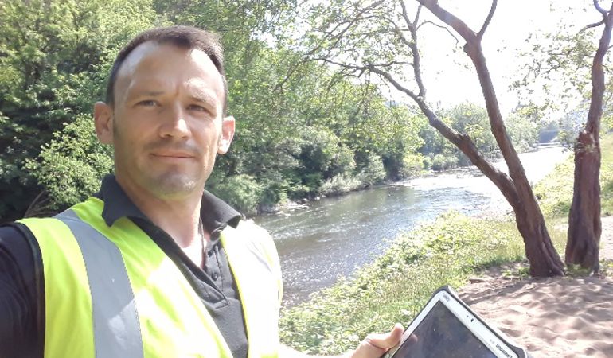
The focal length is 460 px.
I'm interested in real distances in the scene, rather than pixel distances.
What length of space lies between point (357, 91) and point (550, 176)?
23996 millimetres

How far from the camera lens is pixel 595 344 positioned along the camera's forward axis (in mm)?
4863

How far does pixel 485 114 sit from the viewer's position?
19.6 meters

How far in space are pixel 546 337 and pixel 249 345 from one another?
5.08 metres

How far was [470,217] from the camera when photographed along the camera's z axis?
60.6 ft

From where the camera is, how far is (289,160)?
1298 inches

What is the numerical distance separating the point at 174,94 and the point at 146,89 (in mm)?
78

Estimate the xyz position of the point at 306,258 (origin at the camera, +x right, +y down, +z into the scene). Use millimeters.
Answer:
(-13, 2605, 14914)

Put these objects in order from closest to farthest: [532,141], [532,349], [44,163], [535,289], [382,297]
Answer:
[532,349] → [535,289] → [382,297] → [44,163] → [532,141]

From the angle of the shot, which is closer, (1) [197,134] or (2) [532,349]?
(1) [197,134]

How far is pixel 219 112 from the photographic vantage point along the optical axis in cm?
148

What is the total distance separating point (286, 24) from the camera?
28.9 ft

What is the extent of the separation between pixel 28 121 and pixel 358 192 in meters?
22.4

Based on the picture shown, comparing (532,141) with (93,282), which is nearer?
(93,282)

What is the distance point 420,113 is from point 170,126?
1001cm

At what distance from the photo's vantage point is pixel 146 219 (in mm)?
1262

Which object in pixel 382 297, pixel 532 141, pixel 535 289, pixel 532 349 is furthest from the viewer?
pixel 532 141

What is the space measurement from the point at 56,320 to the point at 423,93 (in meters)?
8.69

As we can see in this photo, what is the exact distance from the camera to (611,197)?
1827cm

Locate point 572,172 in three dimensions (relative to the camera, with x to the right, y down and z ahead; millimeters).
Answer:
(16105, -410, 27781)

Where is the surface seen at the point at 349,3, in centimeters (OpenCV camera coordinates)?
(81, -326, 852)

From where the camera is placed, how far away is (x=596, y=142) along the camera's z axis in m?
7.71

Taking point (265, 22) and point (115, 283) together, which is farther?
point (265, 22)
